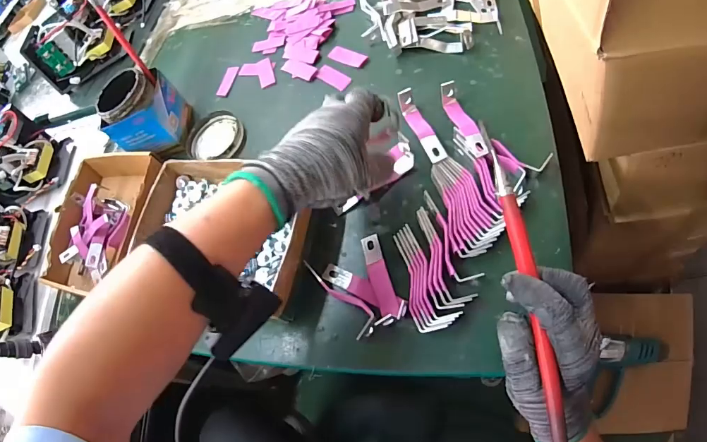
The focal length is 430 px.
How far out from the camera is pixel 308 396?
1106mm

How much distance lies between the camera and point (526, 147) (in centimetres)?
44.7

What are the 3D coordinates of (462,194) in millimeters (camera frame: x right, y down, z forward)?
(112, -26, 434)

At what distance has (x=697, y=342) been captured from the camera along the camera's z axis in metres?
0.954

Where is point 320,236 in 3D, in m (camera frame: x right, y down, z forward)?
(-0.036, 0.018, 0.475)

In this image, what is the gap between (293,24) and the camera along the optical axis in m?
0.637

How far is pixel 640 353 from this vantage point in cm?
74.4

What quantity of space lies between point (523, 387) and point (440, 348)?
10.9 cm

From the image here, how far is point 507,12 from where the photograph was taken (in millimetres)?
535

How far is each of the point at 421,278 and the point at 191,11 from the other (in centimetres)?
72.1

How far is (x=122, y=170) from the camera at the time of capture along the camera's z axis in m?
0.612

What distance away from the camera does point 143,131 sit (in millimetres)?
555

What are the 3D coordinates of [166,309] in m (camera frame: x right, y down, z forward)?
(-0.118, 0.058, 0.254)

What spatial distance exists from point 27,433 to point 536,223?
45.3cm

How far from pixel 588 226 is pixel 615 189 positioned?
13.9 centimetres

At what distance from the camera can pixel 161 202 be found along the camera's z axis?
20.68 inches

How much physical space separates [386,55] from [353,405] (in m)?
0.897
